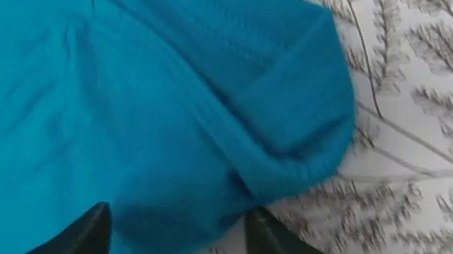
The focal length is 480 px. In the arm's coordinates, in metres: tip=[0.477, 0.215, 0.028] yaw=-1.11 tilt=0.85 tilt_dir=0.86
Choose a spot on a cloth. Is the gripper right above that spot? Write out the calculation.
Cloth: at (9, 68)
Going straight down, the gripper lands at: (181, 211)
Gap right in the image ≈ -0.069 m
Gap up in the image ≈ 0.046 m
Image right, in the arm's axes = (cos(yaw), sin(yaw)) = (cos(-1.11), sin(-1.11)) = (0.445, -0.896)
Image up, in the arm's axes = (-sin(yaw), cos(yaw)) = (0.896, 0.445)
Move = gap right × image right + gap up × image up = -0.069 × (0.445, -0.896) + 0.046 × (0.896, 0.445) = (0.011, 0.082) m
Goal = tip + move = (0.477, 0.215) + (0.011, 0.082) = (0.488, 0.297) m
Distance to move = √(0.011² + 0.082²) = 0.083 m
Lined up (within 0.02 m)? 0.083 ≥ 0.02, so no
